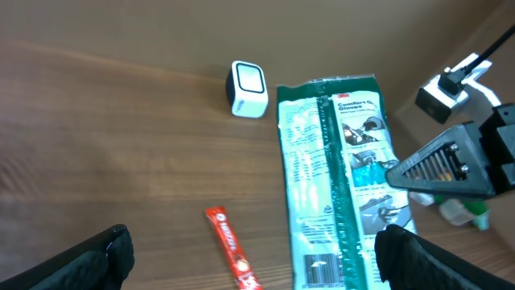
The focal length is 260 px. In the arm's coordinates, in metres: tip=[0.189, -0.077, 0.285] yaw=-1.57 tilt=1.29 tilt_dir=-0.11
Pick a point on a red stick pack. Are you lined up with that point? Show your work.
Red stick pack: pixel (238, 262)
Where the gripper would land if lowered straight down: below the picture
Gap right in the picture: about 0.090 m
Gap up in the picture: about 0.116 m
Picture right, in the arm's axes = (cos(yaw), sin(yaw)) = (cos(-1.57), sin(-1.57)) = (0.001, -1.000)
Picture up, in the arm's axes = (-sin(yaw), cos(yaw)) = (1.000, 0.001)
Move = gap right * picture right + gap up * picture up = 0.090 * (0.001, -1.000) + 0.116 * (1.000, 0.001) = (0.116, -0.090) m
Target = tip + move = (0.189, -0.077) + (0.116, -0.090) = (0.305, -0.167) m
Distance to move = sqrt(0.116^2 + (-0.090)^2) = 0.147 m
Lined up (within 0.02 m)? 0.147 >= 0.02, so no
